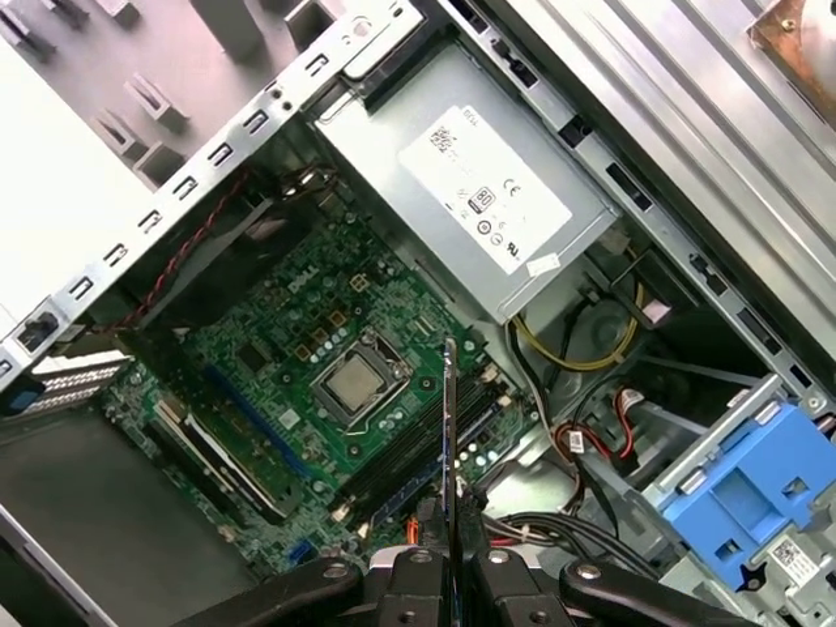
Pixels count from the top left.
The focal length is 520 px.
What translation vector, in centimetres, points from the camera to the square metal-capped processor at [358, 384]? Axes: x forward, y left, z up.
(38.8, 4.3, -4.8)

